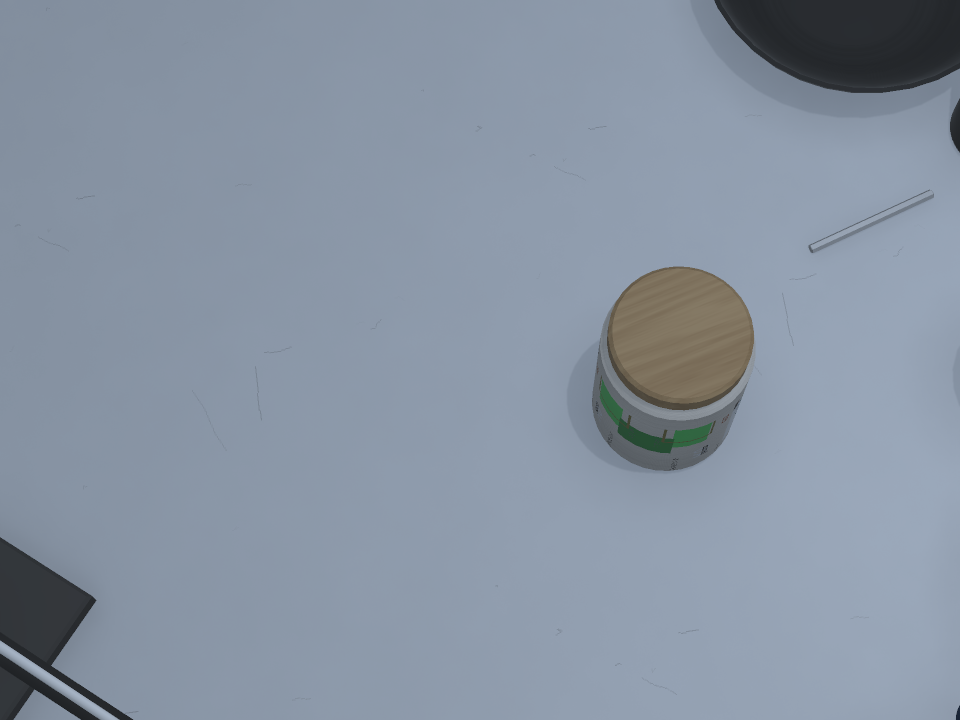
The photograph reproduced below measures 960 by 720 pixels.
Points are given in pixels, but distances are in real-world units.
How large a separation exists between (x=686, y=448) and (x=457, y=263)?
180 millimetres

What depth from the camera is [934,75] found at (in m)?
1.068

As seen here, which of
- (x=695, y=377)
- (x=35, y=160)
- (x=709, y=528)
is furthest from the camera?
(x=35, y=160)

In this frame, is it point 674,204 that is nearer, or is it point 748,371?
point 748,371

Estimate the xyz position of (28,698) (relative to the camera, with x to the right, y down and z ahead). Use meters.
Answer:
(-0.239, 0.179, 1.004)

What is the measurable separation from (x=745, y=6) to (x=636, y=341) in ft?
0.909

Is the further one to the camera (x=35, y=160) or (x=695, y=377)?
(x=35, y=160)

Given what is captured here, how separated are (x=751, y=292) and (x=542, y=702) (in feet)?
0.856

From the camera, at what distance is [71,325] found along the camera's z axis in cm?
107.3

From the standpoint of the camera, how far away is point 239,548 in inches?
40.52

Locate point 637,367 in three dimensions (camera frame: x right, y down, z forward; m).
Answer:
(0.078, 0.004, 0.935)

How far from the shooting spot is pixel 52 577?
1010mm

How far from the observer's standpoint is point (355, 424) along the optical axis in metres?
1.051

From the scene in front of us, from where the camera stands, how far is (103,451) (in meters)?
1.048

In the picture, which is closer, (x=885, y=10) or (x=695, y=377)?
(x=695, y=377)

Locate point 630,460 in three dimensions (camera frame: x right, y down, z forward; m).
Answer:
(0.082, 0.055, 1.033)

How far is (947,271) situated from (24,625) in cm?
54.7

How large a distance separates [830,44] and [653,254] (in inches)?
6.71

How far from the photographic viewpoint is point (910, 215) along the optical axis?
3.571 feet

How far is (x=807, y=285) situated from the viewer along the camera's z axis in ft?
3.528

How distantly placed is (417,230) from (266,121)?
11.4 cm

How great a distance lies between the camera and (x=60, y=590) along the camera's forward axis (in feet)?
3.305

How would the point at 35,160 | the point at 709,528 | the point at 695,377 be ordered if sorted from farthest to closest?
the point at 35,160 > the point at 709,528 > the point at 695,377
